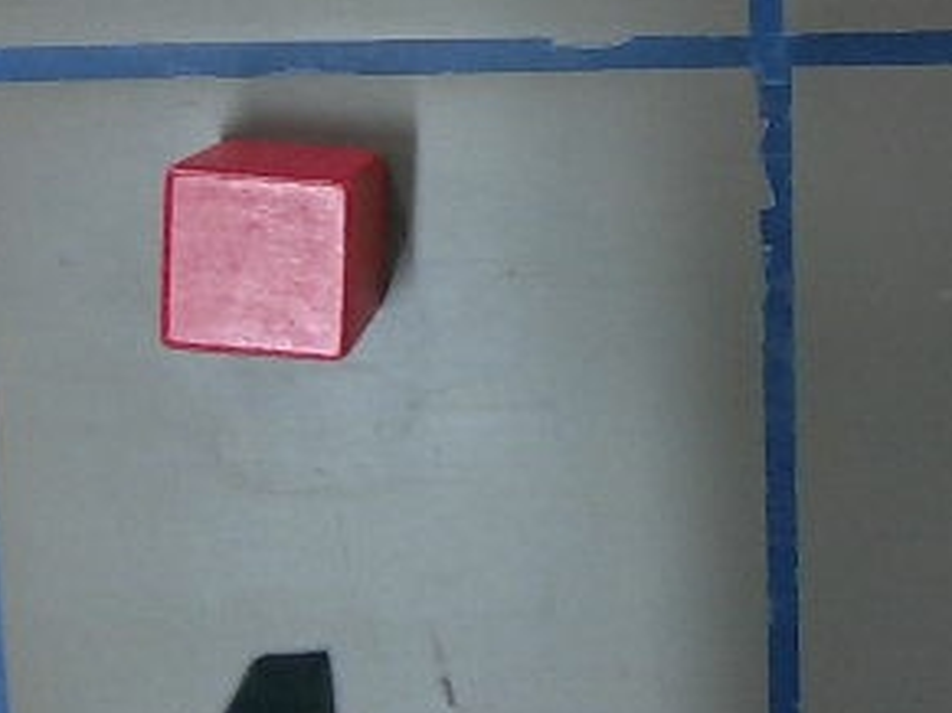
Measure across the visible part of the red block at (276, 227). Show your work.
True span ≈ 5.7 cm
Endpoints: (271, 356), (280, 147)
Span in pixels = √((280 - 271)² + (356 - 147)²) = 209 px
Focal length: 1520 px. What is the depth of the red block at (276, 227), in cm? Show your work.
Depth = focal length × true span / span in pixels = 1520 × 5.7 / 209 = 41.5 cm
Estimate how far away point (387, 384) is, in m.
0.452
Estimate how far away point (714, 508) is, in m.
0.459
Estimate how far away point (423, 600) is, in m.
0.461
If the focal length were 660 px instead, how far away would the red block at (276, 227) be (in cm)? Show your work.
Depth = focal length × true span / span in pixels = 660 × 5.7 / 209 = 18.0 cm
